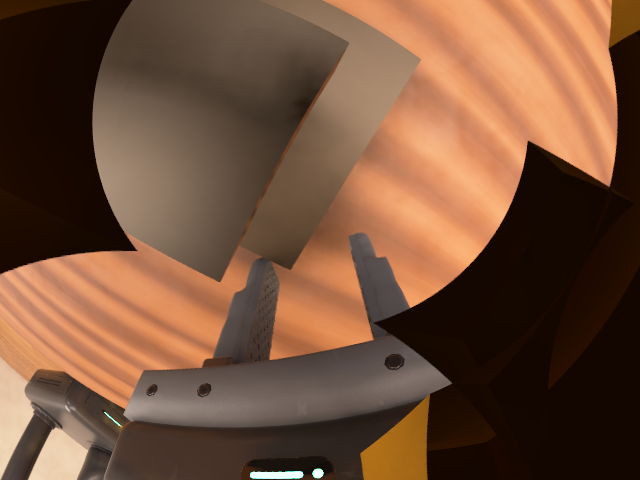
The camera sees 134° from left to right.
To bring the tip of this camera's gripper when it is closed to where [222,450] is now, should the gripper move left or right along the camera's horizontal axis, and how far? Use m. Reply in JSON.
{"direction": "left", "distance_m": 0.017}

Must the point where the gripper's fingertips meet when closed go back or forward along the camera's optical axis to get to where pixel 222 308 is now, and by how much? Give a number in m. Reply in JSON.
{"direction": "forward", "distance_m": 0.037}

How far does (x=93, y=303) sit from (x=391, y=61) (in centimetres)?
29.8

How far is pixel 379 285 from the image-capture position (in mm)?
103

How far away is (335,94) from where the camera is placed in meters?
0.112

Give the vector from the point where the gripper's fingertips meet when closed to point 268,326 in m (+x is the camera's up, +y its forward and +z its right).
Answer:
(-0.028, -0.036, -0.019)

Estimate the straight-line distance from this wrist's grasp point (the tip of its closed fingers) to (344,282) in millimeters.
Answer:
41

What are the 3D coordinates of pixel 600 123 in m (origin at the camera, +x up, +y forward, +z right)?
(0.103, 0.132, 0.247)

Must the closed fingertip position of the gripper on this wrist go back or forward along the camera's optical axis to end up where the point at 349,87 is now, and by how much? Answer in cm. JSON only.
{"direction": "back", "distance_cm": 4.3}

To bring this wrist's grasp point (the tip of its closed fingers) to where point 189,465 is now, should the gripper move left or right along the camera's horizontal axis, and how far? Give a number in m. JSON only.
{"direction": "left", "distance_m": 0.025}

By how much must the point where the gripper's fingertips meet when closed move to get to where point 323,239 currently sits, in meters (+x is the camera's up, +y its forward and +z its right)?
(0.012, 0.016, 0.006)

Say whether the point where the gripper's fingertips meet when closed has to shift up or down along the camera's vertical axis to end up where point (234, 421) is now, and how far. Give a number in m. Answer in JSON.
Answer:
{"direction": "down", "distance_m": 0.031}

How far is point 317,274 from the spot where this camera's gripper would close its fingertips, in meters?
0.029

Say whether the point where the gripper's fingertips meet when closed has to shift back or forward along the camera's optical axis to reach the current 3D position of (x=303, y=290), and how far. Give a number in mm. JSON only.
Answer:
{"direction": "forward", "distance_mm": 32}

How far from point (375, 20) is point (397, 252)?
0.145 meters

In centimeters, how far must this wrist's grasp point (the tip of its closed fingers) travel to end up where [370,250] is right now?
3.9

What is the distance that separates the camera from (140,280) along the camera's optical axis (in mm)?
180

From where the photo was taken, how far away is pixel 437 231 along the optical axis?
0.171 metres

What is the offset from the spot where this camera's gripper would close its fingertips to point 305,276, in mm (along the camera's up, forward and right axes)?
(-13, 27, -5)

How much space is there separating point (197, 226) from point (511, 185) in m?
0.197
